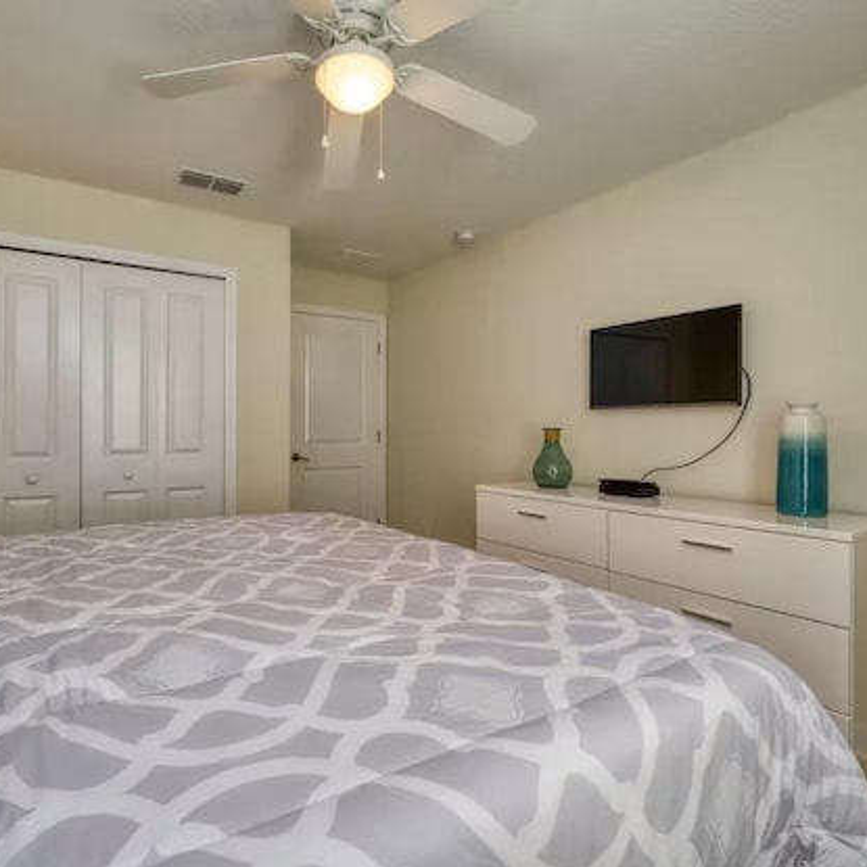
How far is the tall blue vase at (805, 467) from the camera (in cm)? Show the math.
Edges: (803, 403), (802, 517)
Physical span ~ 38.6 cm
Span in pixels = sqrt((803 - 802)**2 + (517 - 403)**2) = 114 px
Focal length ~ 570 px
Distance = focal length * physical span / span in pixels = 570 * 38.6 / 114 = 193.0 cm
